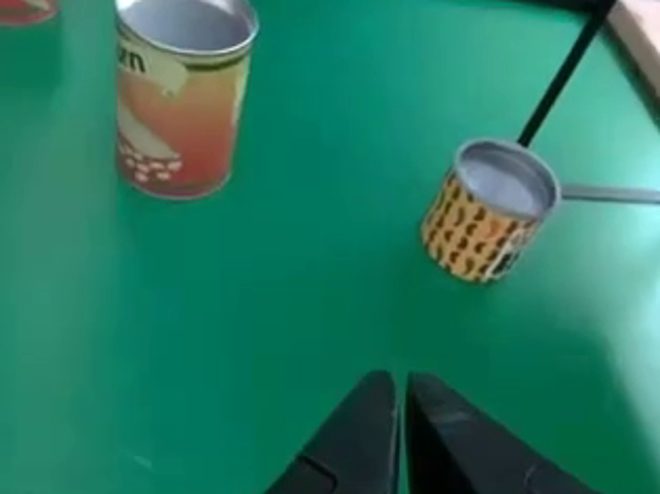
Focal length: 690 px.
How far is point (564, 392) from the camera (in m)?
0.38
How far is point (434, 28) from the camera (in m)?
0.58
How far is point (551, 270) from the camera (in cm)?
43.5
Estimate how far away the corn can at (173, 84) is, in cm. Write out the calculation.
Real span ≈ 6.4 cm
Edge pixels: (116, 84), (244, 84)
Span in pixels = 244 - 116 = 128 px
Depth = focal length * real span / span in pixels = 690 * 6.4 / 128 = 34.5 cm
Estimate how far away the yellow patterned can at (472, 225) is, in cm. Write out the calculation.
Real span ≈ 8.5 cm
Edge pixels: (443, 268), (527, 149)
Span in pixels = sqrt((527 - 443)^2 + (268 - 149)^2) = 146 px
Depth = focal length * real span / span in pixels = 690 * 8.5 / 146 = 40.2 cm
